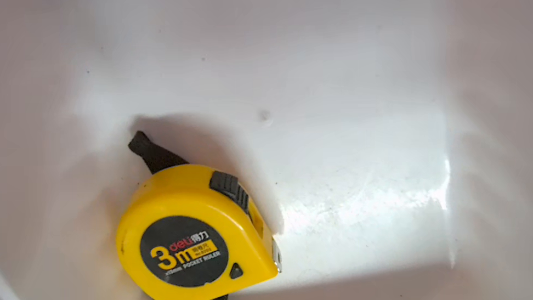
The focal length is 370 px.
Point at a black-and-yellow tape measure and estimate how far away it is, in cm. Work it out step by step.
Pixel: (195, 241)
Opposite edges: (124, 266), (238, 180)
Size in pixels = sqrt((238 - 124)^2 + (266 - 180)^2) = 143 px
Physical size: about 5.8 cm
Distance from the camera = focal length * physical size / size in pixels = 370 * 5.8 / 143 = 15.0 cm
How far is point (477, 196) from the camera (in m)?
0.149
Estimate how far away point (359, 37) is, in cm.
13.0
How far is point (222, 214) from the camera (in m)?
0.135
